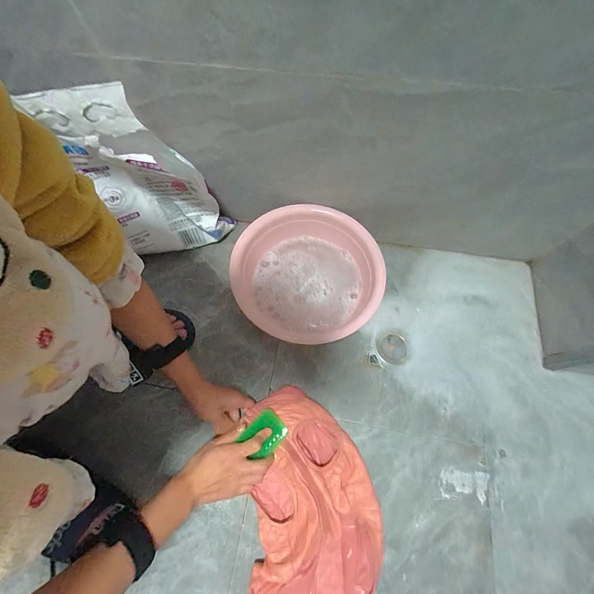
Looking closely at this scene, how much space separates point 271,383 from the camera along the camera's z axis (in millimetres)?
536

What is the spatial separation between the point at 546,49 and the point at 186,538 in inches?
31.47

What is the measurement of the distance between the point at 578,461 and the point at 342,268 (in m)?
0.538

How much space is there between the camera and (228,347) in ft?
1.825

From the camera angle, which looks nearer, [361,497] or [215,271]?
[361,497]

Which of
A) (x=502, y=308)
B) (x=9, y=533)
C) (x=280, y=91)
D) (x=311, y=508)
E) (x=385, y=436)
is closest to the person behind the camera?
(x=9, y=533)

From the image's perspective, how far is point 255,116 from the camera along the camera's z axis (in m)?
0.416

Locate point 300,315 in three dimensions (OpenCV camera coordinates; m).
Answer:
(0.006, 0.037, 0.551)

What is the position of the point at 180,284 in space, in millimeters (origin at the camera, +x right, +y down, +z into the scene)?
(-255, -27, 606)

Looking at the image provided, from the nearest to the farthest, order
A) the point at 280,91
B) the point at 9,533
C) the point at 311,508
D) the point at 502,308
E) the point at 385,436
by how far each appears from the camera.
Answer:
the point at 9,533
the point at 280,91
the point at 311,508
the point at 385,436
the point at 502,308

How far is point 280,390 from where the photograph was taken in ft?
1.720

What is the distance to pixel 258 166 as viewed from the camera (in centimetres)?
51.1

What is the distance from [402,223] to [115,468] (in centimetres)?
69.3

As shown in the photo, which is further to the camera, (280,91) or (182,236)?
(182,236)

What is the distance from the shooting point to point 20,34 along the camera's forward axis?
359 millimetres

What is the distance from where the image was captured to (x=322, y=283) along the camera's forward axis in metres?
0.572

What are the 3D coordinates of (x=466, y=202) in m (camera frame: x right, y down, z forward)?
(0.300, -0.167, 0.489)

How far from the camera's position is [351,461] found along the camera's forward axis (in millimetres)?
465

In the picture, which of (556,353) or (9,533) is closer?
(9,533)

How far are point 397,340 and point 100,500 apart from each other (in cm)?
59.0

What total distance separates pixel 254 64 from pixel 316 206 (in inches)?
10.11

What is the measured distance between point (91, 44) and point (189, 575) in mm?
765

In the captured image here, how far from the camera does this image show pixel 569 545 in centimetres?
44.1
